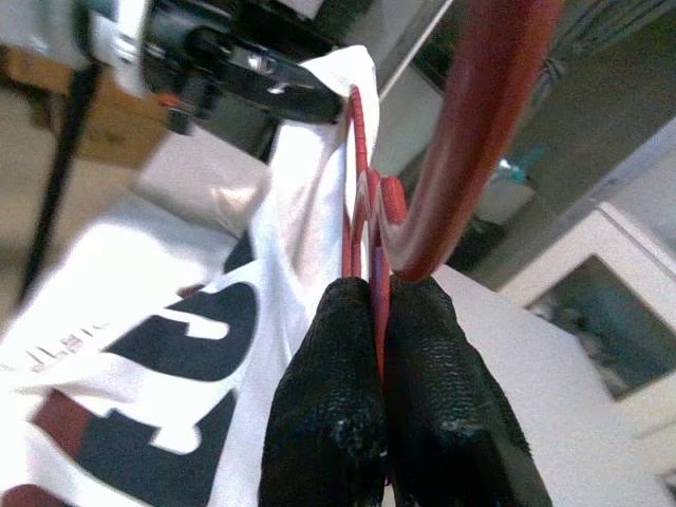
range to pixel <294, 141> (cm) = 24.4
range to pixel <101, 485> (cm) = 19.6
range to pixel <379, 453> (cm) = 5.5
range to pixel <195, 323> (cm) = 27.5
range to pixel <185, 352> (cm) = 26.1
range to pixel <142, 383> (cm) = 23.7
